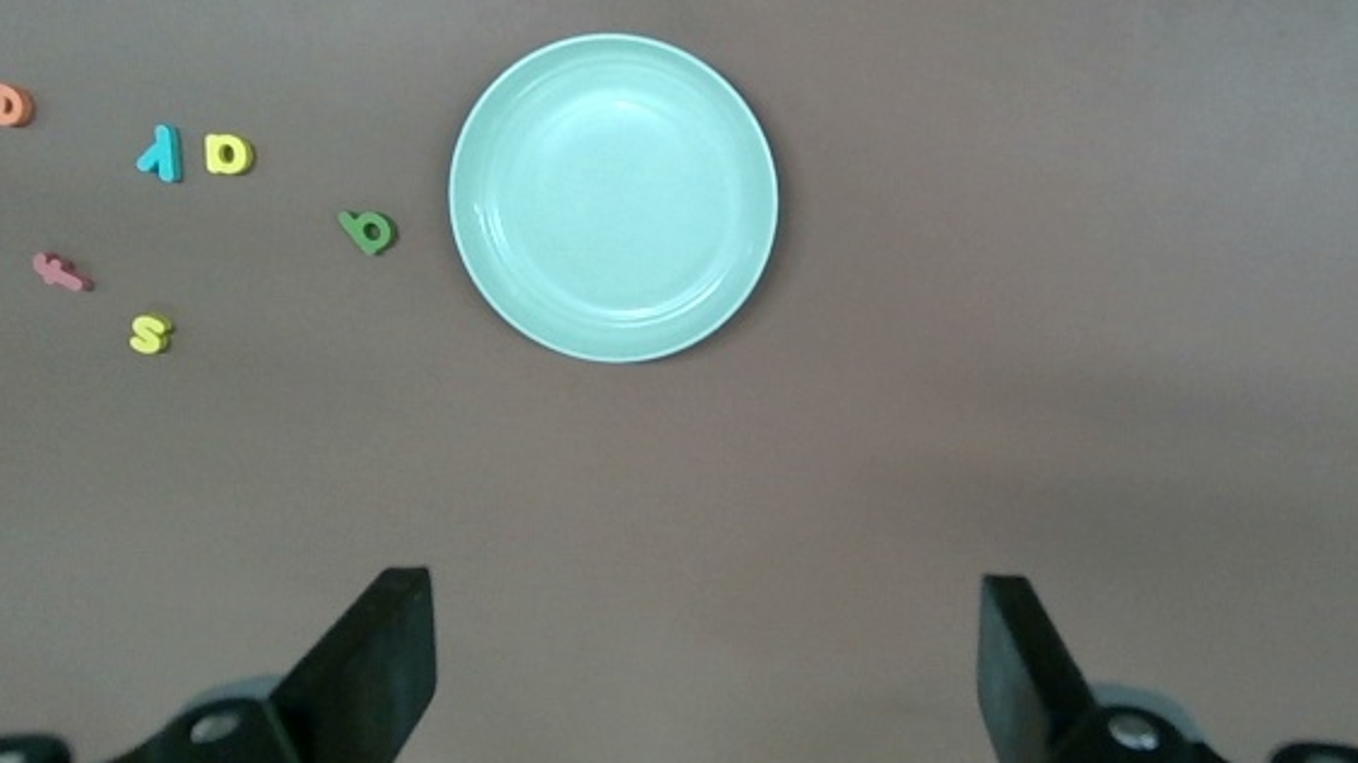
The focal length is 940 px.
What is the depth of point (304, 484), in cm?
61.9
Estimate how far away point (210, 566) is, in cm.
62.8
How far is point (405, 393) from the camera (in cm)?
60.9
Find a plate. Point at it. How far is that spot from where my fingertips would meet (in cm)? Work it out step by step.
Where the fingertips would meet: at (715, 595), depth ≈ 16.4 cm
Plate: at (612, 174), depth ≈ 58.1 cm
Forward = object depth - fingertip depth = 58.1 - 16.4 = 41.7 cm
Right of the fingertips ≈ -9.1 cm
Down from the fingertips ≈ -11.1 cm
Total distance = √(forward² + right² + down²) = √(41.7² + (-9.1)² + (-11.1)²) = 44.1 cm
